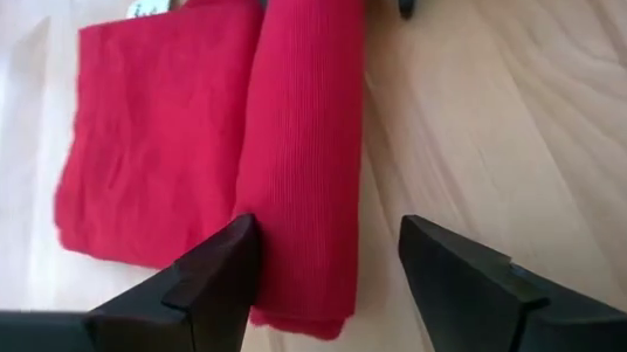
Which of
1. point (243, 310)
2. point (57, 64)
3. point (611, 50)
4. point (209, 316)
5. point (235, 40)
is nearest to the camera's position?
point (209, 316)

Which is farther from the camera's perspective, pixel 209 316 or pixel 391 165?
pixel 391 165

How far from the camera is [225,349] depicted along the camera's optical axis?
0.246ft

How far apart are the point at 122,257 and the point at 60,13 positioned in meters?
0.21

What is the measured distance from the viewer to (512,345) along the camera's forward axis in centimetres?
6.3

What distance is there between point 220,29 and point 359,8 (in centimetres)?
6.9

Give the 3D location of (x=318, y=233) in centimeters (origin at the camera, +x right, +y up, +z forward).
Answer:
(0.1, -1.5, 10.3)

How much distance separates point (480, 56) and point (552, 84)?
0.076 feet

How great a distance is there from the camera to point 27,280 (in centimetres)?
19.5

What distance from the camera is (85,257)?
0.592 feet

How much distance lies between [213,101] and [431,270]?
110 millimetres

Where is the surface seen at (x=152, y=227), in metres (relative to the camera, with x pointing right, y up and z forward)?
(-0.069, -0.022, 0.159)

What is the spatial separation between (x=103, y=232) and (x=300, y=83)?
12.4cm

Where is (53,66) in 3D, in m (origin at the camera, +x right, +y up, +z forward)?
(-0.177, 0.075, 0.247)

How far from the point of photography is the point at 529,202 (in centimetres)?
10.7

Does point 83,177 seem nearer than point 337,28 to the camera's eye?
No

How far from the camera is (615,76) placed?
0.351ft

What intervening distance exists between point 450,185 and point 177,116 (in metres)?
0.12

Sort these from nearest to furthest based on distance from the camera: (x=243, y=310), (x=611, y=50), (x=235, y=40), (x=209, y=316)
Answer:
(x=209, y=316) < (x=243, y=310) < (x=611, y=50) < (x=235, y=40)

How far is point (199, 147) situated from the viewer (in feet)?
0.51

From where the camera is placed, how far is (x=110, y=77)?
0.643 feet

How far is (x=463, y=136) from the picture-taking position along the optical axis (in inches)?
4.72

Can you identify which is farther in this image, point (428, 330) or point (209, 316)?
point (428, 330)
